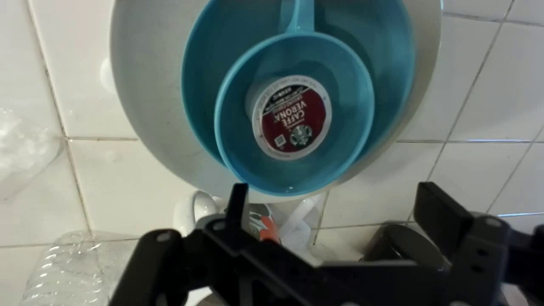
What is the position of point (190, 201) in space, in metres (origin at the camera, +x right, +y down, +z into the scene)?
(-0.062, 0.035, 0.231)

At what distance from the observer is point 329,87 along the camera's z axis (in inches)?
7.52

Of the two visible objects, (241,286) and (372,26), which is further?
(372,26)

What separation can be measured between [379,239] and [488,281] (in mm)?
286

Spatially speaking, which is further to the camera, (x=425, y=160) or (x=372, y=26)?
(x=425, y=160)

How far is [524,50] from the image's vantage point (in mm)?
260

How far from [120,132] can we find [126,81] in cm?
6.1

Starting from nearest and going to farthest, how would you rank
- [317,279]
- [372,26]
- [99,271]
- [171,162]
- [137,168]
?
[317,279]
[372,26]
[171,162]
[137,168]
[99,271]

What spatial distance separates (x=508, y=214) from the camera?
0.40m

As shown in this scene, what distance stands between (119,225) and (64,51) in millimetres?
159

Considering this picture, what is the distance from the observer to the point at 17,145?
0.23 meters

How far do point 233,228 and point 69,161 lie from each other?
0.19 m

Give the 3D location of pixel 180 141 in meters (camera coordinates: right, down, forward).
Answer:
(-0.068, -0.010, 0.226)

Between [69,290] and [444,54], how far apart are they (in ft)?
1.29

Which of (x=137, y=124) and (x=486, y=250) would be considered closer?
(x=486, y=250)

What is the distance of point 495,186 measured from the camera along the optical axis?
358 mm

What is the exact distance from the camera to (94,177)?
0.26 meters

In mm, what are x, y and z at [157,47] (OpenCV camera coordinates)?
(-71, -66, 192)

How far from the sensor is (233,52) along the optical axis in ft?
0.59

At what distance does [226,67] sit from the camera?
183 millimetres

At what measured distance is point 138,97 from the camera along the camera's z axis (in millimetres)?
199

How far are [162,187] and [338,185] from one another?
165 mm

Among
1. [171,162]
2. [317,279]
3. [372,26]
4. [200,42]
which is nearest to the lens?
[317,279]
